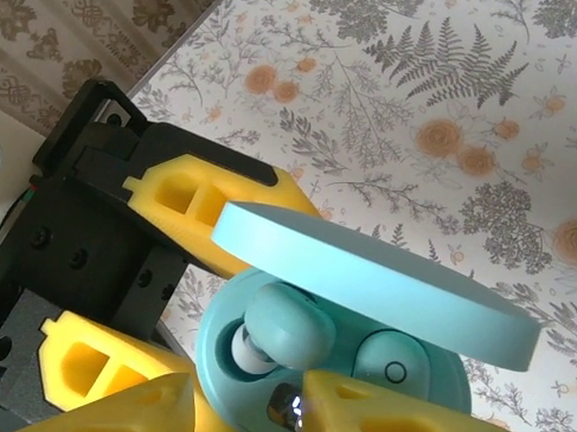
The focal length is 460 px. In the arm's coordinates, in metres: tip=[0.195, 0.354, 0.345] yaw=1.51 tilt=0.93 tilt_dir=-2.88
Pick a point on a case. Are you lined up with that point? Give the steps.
Case: pixel (223, 408)
Going straight down, the gripper lands at: (263, 394)
Gap right in the image ≈ -0.010 m
Gap up in the image ≈ -0.003 m
Image right, in the arm's axes = (cos(yaw), sin(yaw)) = (cos(1.51), sin(1.51)) = (0.061, 0.998)
Image up, in the arm's axes = (-sin(yaw), cos(yaw)) = (-0.998, 0.061)
Move = gap right × image right + gap up × image up = -0.010 × (0.061, 0.998) + (-0.003) × (-0.998, 0.061) = (0.002, -0.010) m
Target = tip + move = (0.195, 0.354) + (0.002, -0.010) = (0.197, 0.344) m
Length of the move = √(0.002² + (-0.010)²) = 0.010 m
Lined up (within 0.02 m)? 0.010 < 0.02, so yes
